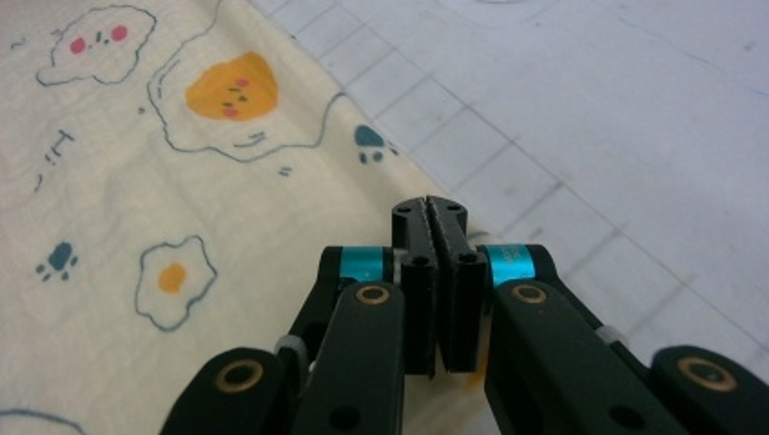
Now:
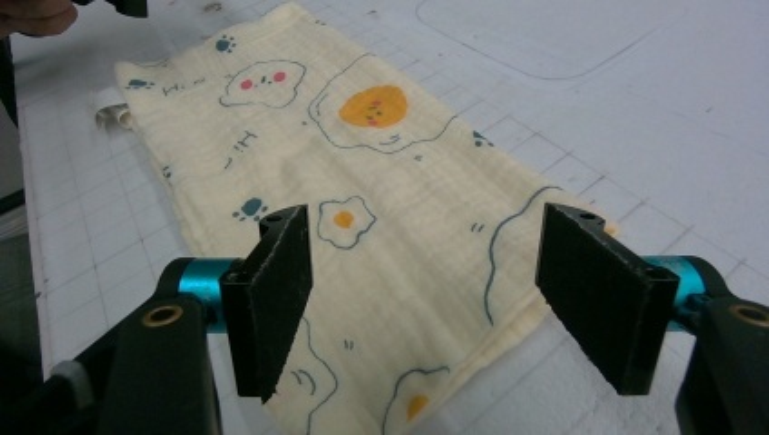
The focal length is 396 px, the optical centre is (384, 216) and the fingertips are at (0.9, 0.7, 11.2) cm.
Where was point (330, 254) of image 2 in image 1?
[148, 340]
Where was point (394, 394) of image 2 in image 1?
out of view
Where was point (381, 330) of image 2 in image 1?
out of view
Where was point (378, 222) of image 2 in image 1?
[218, 280]
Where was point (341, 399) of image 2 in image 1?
out of view
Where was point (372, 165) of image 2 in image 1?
[220, 183]
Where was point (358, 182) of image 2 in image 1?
[198, 211]
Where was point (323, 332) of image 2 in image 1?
out of view
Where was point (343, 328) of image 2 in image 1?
out of view
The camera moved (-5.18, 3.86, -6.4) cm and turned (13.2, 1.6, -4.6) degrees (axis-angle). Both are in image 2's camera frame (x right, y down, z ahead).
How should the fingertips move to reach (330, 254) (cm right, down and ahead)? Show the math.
Match in image 1: (148, 340)
Lens distortion: small
Without the rotation = (148, 340) rotated by (-13.2, -1.6, 4.6) degrees = (93, 430)
Parallax in x = 93 - 330 = -237 px
Pixels from centre = 93 - 384 = -291 px
Depth = (focal length × move right - pixels from centre × move ahead) / parallax = (396 × (-5.18) - (-291) × (-6.4)) / (-237) = (-2051.28 - 1862.4) / (-237) = -3913.68 / (-237) = 16.5 cm
Right of the camera = (x - centre x) × depth / focal length = (330 - 384) × 16.5 / 396 = -2.2 cm
Down from the camera = (y - centre y) × depth / focal length = (254 - 216) × 16.5 / 396 = 1.6 cm
From the fingertips = (right, down, depth) - fingertips = (-2.2, 1.6, 16.5) - (0.9, 0.7, 11.2) = (-3.1, 0.9, 5.3) cm
Is that point where the fingertips would close? no
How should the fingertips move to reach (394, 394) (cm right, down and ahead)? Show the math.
Match in image 1: out of view, so can't triangulate
Estimated depth ≈ 12.4 cm
Right of the camera = (x - centre x) × depth / focal length = (394 - 384) × 12.4 / 396 = 0.3 cm
Down from the camera = (y - centre y) × depth / focal length = (394 - 216) × 12.4 / 396 = 5.6 cm
From the fingertips = (right, down, depth) - fingertips = (0.3, 5.6, 12.4) - (0.9, 0.7, 11.2) = (-0.6, 4.9, 1.2) cm
Is that point where the fingertips would close? no
